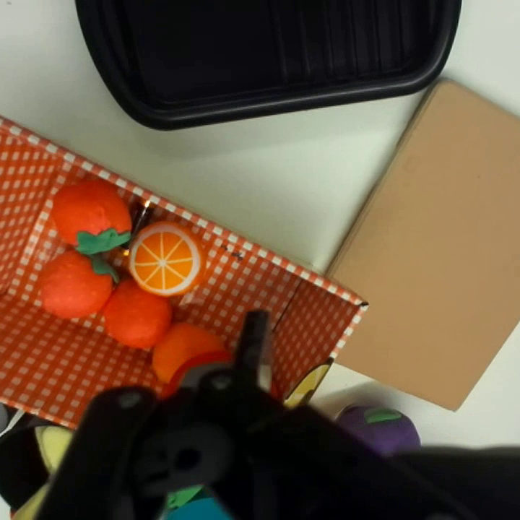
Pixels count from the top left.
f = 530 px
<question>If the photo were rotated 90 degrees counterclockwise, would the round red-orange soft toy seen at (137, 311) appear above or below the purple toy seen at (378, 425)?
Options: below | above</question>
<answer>below</answer>
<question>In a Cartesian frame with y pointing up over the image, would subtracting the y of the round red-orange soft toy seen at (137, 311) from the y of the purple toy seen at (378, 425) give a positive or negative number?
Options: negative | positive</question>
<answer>negative</answer>
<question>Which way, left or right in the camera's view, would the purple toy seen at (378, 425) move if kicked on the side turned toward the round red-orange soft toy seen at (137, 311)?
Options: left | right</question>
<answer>right</answer>
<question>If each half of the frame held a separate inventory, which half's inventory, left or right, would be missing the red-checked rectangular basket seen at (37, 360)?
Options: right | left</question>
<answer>right</answer>
